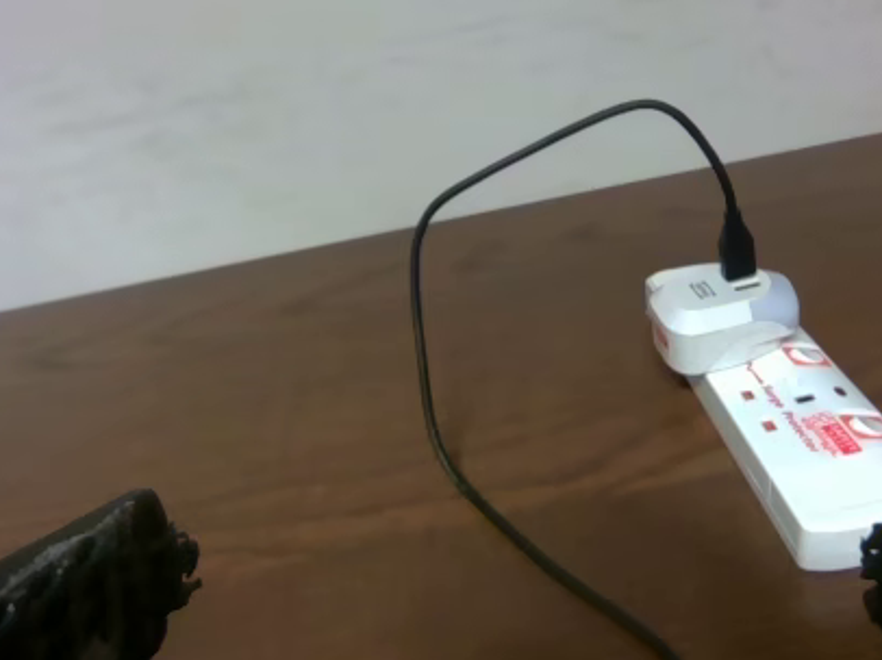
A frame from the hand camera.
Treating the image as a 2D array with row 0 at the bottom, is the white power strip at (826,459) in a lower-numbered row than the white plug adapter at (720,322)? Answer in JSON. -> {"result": "yes"}
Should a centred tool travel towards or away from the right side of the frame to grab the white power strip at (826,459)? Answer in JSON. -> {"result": "towards"}
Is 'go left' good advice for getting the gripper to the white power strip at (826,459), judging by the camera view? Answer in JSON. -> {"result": "no"}
